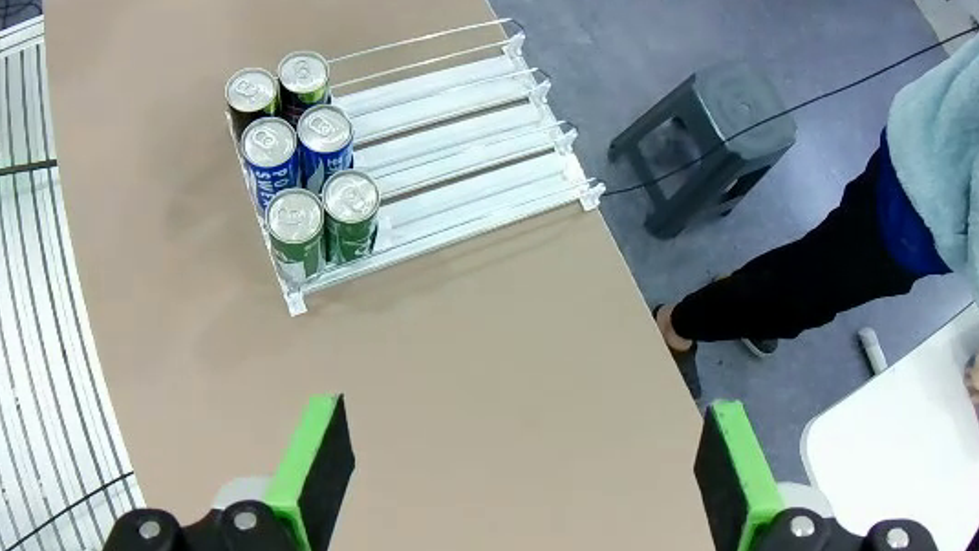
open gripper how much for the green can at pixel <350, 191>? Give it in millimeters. Roughly 45 mm.
